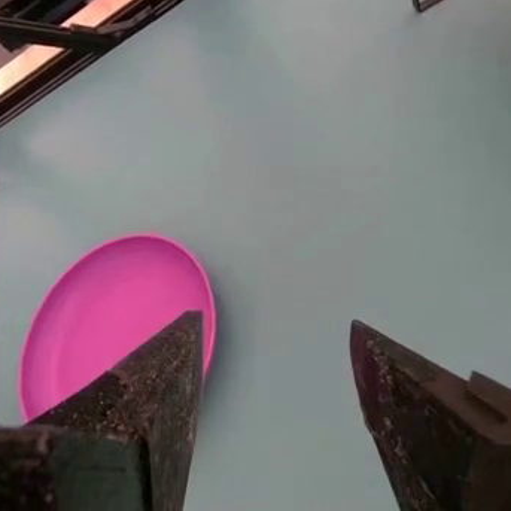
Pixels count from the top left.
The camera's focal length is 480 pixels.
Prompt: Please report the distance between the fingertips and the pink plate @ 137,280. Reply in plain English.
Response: From the fingertips, the distance to the pink plate @ 137,280 comes to 14 inches.

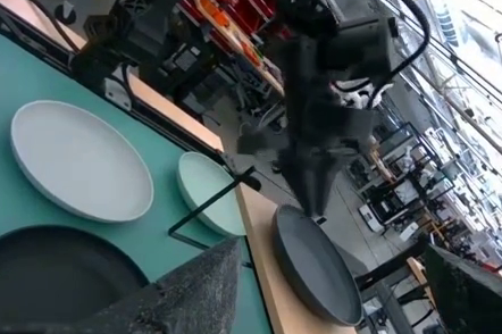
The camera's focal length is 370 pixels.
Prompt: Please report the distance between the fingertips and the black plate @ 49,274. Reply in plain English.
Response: From the fingertips, the distance to the black plate @ 49,274 comes to 15 inches.

